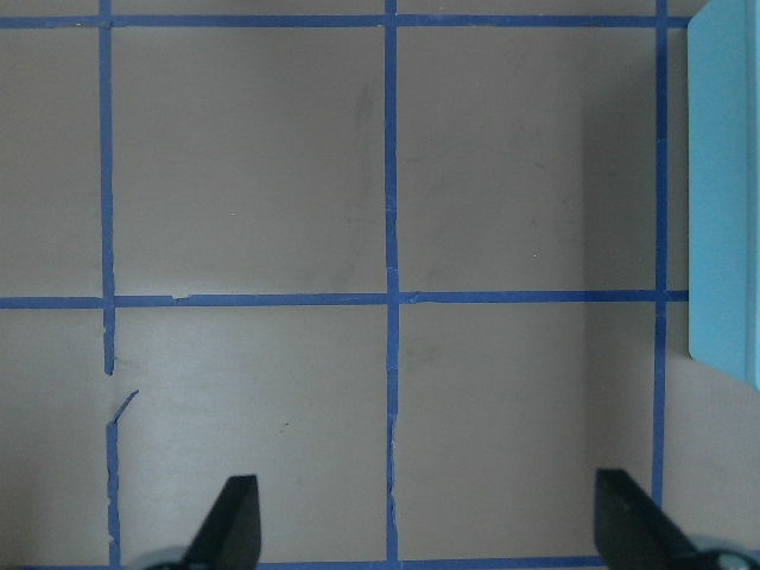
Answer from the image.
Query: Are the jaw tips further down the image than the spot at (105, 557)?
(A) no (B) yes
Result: (A)
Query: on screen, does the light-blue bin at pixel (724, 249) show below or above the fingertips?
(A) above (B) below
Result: (A)
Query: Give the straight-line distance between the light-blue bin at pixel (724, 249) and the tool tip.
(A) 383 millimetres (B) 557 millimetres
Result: (A)
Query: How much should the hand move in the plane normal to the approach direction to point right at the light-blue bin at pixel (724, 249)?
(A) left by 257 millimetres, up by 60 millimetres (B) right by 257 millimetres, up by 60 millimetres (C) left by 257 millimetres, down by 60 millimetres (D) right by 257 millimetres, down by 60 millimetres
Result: (B)
